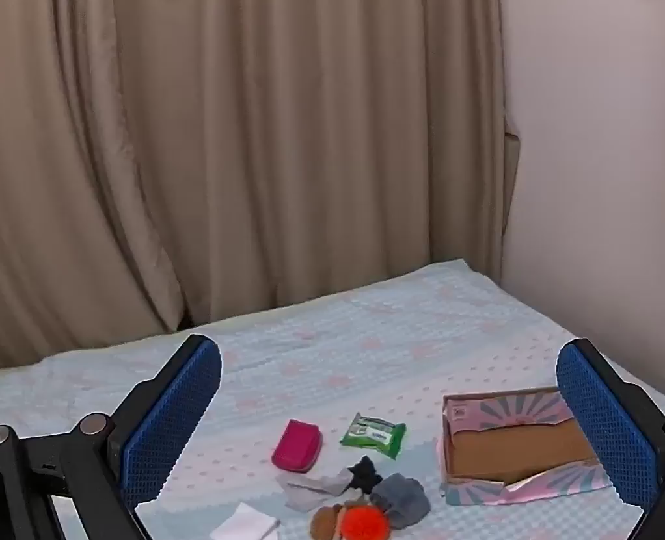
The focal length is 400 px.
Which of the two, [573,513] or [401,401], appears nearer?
[573,513]

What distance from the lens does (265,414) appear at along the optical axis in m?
0.790

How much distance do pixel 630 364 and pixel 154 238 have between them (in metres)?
1.242

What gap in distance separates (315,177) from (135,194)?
0.478m

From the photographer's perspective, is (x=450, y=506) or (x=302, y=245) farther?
(x=302, y=245)

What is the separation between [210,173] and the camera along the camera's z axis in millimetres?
939

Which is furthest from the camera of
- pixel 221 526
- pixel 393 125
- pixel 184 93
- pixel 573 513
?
pixel 393 125

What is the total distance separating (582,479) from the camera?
1.590ft

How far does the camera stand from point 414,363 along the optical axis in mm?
861

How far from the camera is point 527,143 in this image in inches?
37.98

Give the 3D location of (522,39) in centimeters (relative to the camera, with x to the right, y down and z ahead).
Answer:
(49.0, -60.6, 84.2)

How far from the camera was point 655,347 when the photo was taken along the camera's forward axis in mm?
683

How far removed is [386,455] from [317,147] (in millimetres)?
757

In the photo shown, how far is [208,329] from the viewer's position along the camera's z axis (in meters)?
1.028

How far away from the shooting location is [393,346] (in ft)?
3.002

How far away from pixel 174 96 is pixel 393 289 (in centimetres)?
76.6

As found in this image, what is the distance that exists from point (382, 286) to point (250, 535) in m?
0.718

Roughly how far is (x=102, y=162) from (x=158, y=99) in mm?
214

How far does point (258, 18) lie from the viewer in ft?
2.744

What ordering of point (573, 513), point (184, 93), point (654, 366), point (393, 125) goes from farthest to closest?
point (393, 125)
point (184, 93)
point (654, 366)
point (573, 513)

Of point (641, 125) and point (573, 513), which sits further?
point (641, 125)

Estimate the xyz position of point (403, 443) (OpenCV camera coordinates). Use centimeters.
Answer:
(12.0, 32.2, 68.1)

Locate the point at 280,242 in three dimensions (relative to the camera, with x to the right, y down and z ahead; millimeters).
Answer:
(-145, -77, 1113)
